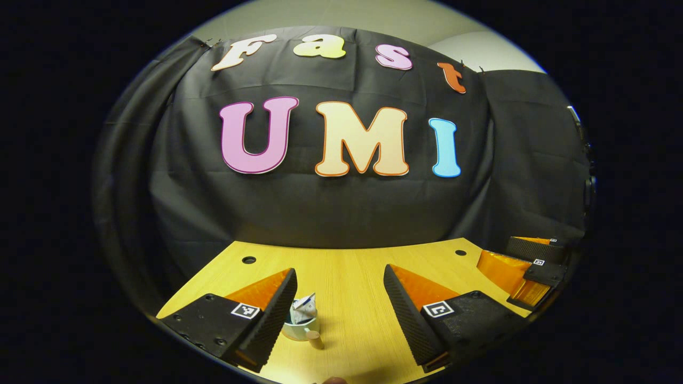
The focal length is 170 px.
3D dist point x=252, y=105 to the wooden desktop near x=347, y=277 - 28.5 inches
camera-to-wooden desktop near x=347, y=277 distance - 17.6 inches
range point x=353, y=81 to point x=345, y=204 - 21.6 inches
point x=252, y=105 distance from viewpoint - 18.6 inches
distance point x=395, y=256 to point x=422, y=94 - 30.7 inches
